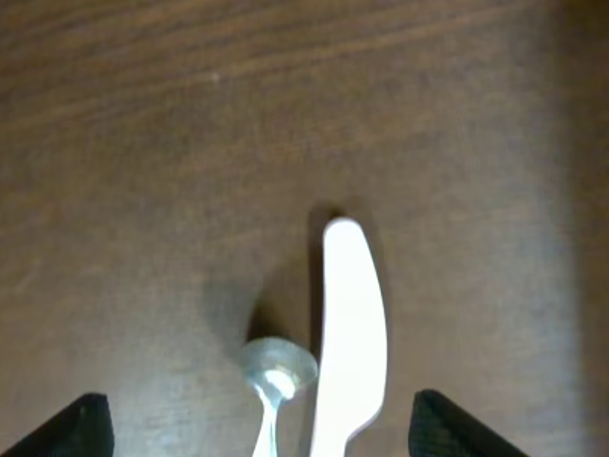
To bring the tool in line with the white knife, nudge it right.
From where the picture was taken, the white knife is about 17 centimetres away.
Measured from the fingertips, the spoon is 7 centimetres away.
